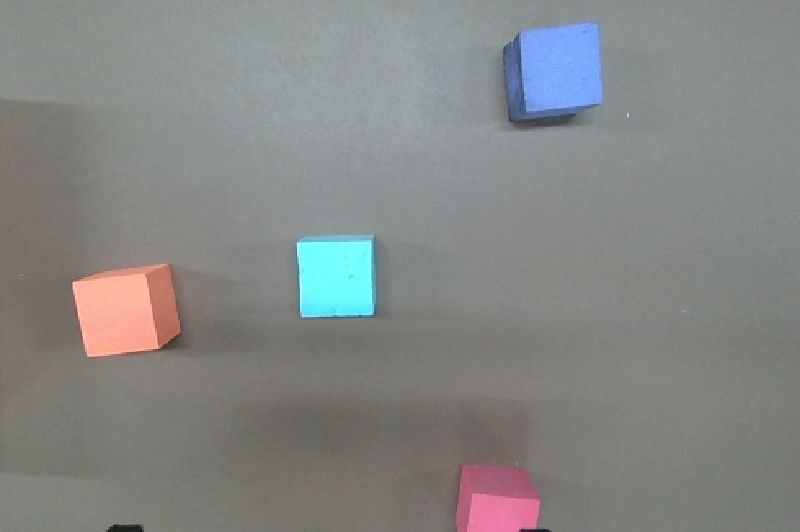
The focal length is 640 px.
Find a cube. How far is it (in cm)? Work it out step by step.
Position in the image: (128, 305)
Opposite edges: (79, 318), (176, 304)
Apparent span = sqrt((176 - 79)**2 + (318 - 304)**2) = 98 px
Physical span ~ 7.8 cm
Depth = focal length * physical span / apparent span = 640 * 7.8 / 98 = 50.9 cm
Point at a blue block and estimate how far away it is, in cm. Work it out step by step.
Position in the image: (552, 64)
Opposite edges: (506, 77), (600, 67)
Apparent span = sqrt((600 - 506)**2 + (77 - 67)**2) = 95 px
Physical span ~ 7.1 cm
Depth = focal length * physical span / apparent span = 640 * 7.1 / 95 = 47.8 cm
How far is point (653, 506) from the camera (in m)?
0.594
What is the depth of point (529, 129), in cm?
53.0
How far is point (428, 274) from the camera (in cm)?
55.4
